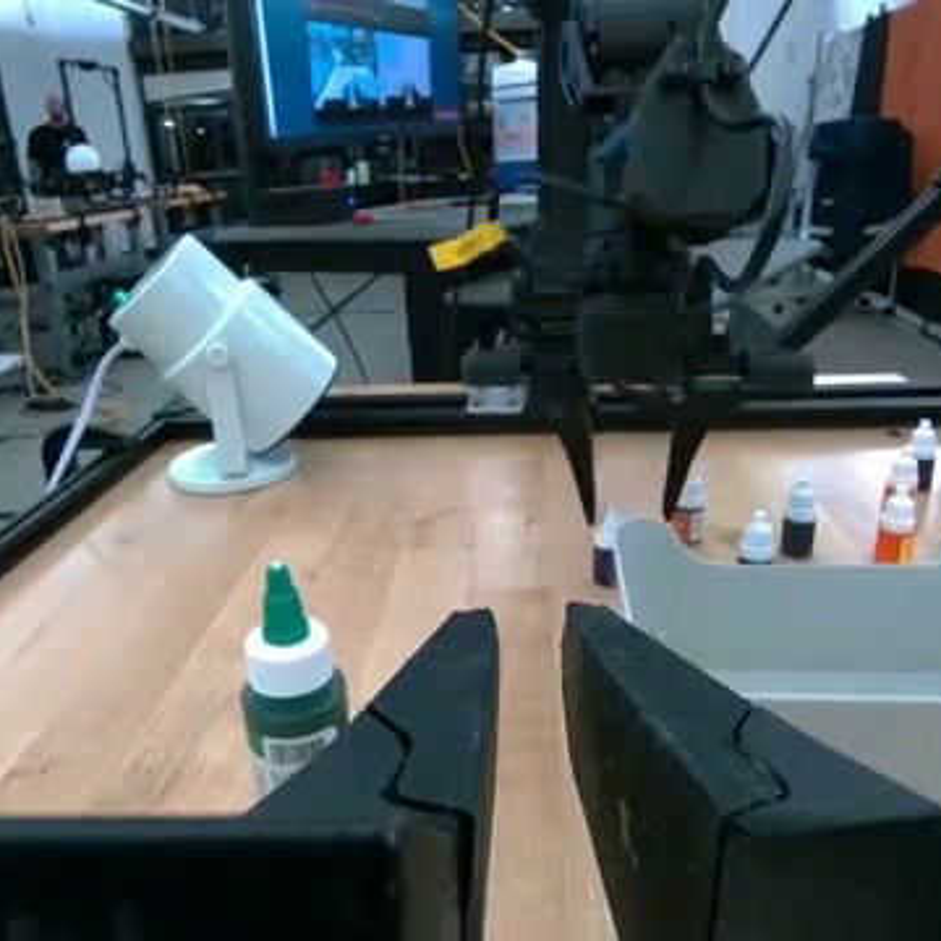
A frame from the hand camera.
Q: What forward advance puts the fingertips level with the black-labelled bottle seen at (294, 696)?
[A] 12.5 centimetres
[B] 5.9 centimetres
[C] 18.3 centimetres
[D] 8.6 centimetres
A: A
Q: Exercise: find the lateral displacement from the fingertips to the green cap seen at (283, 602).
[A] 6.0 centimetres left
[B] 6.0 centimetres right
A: A
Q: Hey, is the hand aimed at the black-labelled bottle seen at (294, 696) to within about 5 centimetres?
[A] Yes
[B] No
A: B
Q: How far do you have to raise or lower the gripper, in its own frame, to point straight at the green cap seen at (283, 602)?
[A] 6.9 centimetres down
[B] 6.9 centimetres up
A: A
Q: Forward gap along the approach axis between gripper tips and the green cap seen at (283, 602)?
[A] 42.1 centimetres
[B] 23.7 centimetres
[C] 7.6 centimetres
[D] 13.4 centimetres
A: D
